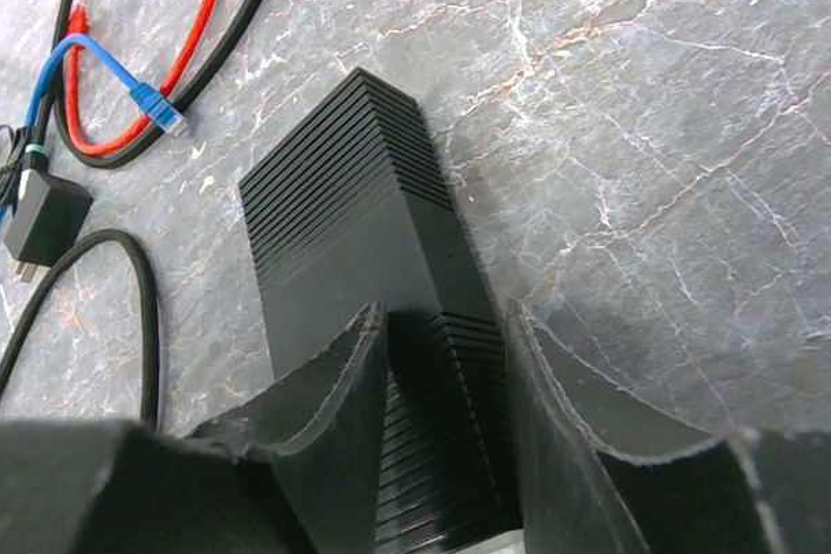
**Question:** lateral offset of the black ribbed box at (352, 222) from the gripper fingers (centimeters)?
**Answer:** 2.8 centimeters left, more or less.

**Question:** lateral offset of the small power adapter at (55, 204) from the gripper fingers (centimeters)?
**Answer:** 23.5 centimeters left, more or less.

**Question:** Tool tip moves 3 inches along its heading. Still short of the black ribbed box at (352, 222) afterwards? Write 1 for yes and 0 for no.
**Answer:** 0

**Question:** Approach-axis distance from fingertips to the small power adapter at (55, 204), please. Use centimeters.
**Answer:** Approx. 15.9 centimeters.

